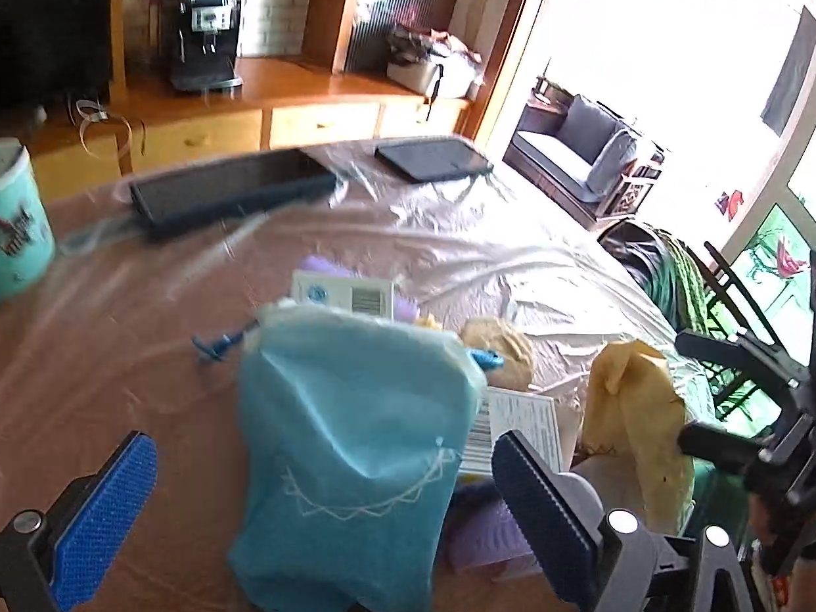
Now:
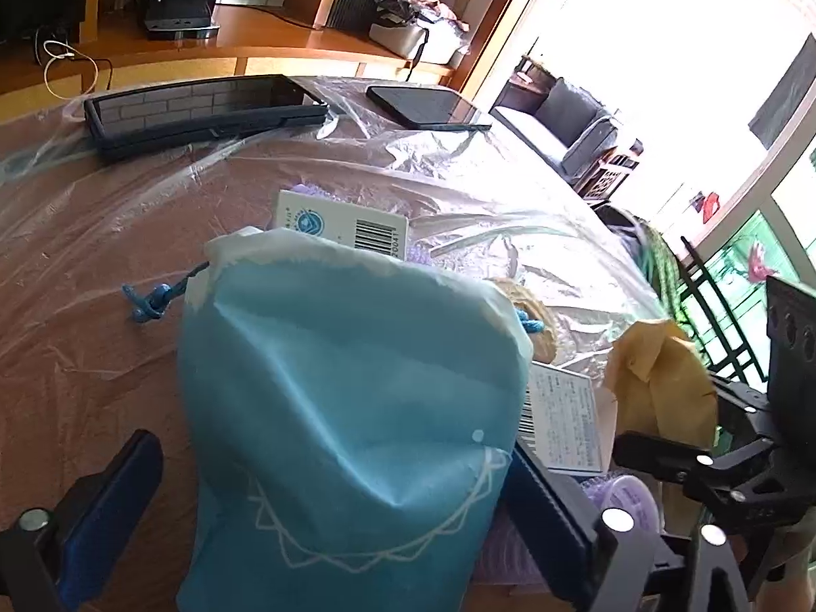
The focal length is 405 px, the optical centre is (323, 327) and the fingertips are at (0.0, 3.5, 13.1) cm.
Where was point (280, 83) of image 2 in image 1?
[295, 157]
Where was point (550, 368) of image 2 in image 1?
[514, 393]
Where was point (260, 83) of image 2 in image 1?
[278, 158]
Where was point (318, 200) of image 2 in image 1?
[323, 277]
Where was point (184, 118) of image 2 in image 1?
[216, 199]
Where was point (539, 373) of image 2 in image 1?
[499, 397]
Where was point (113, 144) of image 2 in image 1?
[159, 225]
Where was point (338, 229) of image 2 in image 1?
[338, 297]
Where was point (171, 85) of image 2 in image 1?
[202, 167]
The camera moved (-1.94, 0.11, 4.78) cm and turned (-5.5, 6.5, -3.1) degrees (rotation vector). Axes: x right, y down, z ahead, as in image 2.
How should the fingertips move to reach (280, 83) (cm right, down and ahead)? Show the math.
Same point in image 1: (295, 157)
Lens distortion: too large to triangulate
Depth ≈ 25.9 cm
Right of the camera ≈ -3.2 cm
Down from the camera ≈ -18.0 cm
From the fingertips = (right, down, depth) − fingertips = (-3.2, -18.0, 25.9) − (0.0, 3.5, 13.1) = (-3.2, -21.5, 12.8) cm
Between the fingers? no
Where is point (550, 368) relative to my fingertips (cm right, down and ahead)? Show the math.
Same point in image 1: (514, 393)
Lens distortion: too large to triangulate
Depth ≈ 13.8 cm
Right of the camera ≈ 8.8 cm
Down from the camera ≈ 1.6 cm
From the fingertips = (right, down, depth) − fingertips = (8.8, 1.6, 13.8) − (0.0, 3.5, 13.1) = (8.8, -1.9, 0.7) cm
Between the fingers? no
